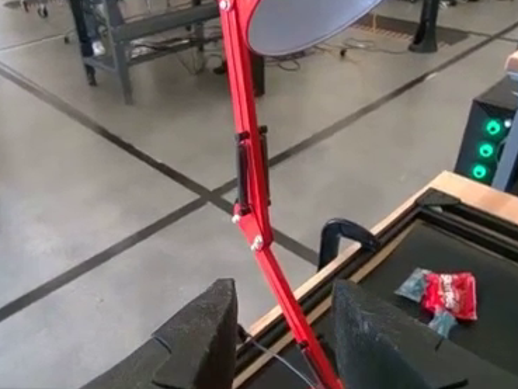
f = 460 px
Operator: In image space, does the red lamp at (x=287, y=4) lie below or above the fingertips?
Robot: The red lamp at (x=287, y=4) appears above the fingertips in the photo.
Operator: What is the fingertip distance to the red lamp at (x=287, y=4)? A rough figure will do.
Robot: I'd put it at 9 inches.
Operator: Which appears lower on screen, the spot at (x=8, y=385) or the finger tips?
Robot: In the 2D image, the spot at (x=8, y=385) appears lower than the finger tips.
